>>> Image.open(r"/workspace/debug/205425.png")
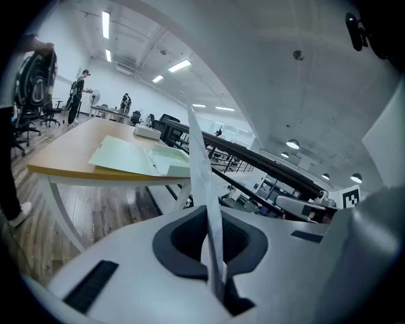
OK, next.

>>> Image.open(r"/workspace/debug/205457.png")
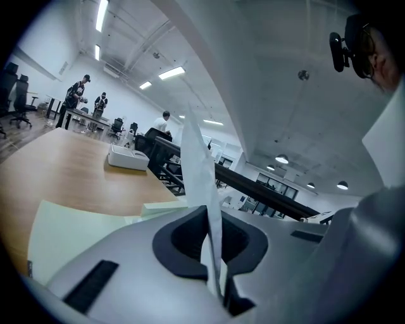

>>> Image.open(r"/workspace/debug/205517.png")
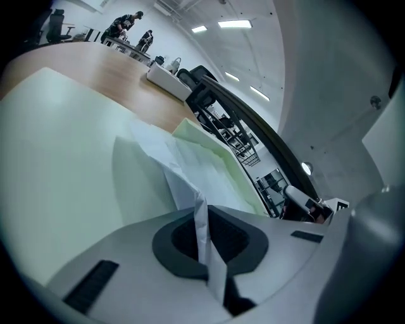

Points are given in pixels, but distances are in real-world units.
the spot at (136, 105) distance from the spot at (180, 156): 18 cm
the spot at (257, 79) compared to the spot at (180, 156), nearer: the spot at (180, 156)
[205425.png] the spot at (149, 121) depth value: 108 cm
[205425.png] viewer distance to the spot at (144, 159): 42 cm
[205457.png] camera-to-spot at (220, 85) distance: 125 cm
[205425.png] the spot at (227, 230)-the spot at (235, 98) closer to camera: the spot at (227, 230)
